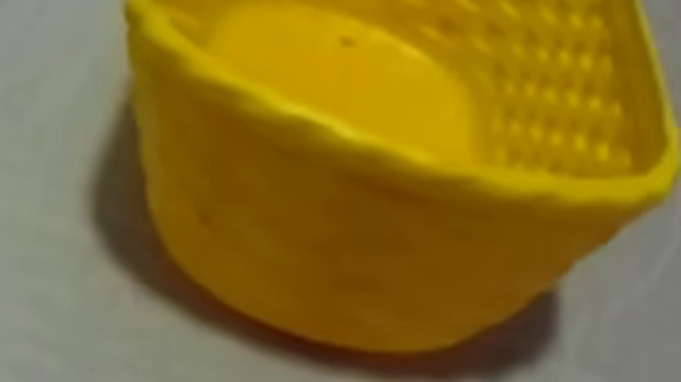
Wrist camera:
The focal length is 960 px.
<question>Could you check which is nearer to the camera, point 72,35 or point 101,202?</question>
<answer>point 101,202</answer>
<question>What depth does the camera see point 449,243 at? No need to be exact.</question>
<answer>about 0.26 m</answer>
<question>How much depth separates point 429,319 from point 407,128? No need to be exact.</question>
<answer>about 0.12 m</answer>
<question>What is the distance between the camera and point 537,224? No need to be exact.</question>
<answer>about 0.26 m</answer>
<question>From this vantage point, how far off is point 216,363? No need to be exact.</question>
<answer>about 0.30 m</answer>
